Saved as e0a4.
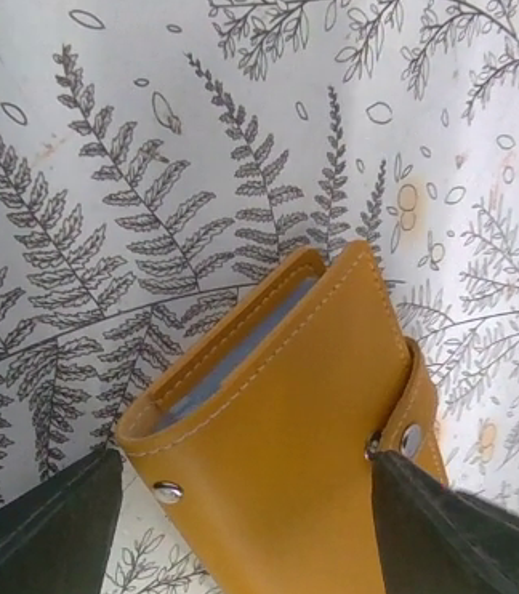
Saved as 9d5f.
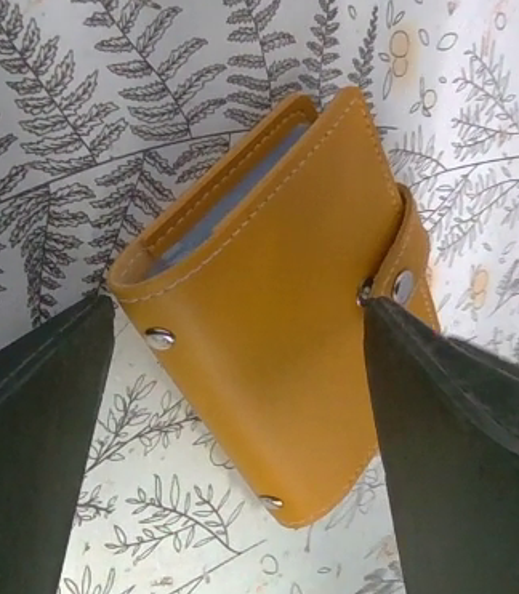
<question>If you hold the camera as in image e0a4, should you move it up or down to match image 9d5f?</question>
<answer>down</answer>
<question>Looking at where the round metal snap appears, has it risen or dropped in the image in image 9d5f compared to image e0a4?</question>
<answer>risen</answer>
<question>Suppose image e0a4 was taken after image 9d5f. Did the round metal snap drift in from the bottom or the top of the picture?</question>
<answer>the top</answer>
